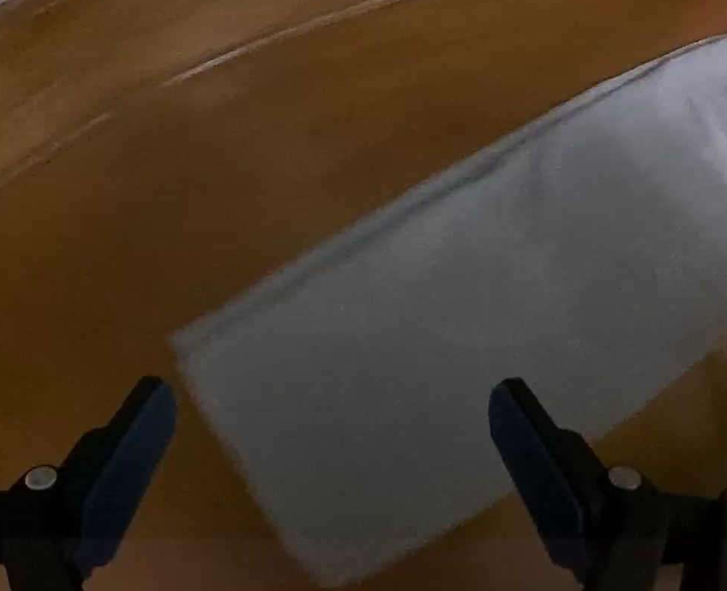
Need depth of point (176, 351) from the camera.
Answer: 16.7 centimeters.
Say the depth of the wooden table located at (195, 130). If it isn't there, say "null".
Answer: 20.8 centimeters.
